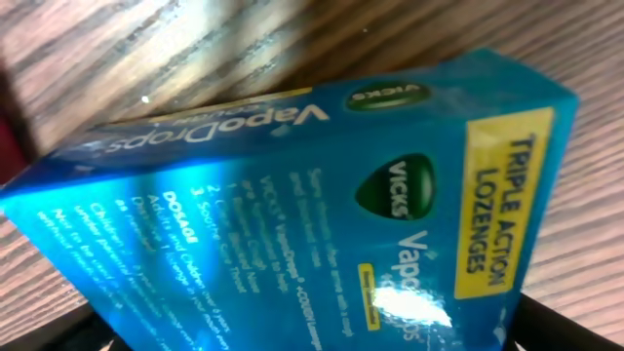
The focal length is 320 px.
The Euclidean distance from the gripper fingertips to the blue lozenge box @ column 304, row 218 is 5.4 centimetres.
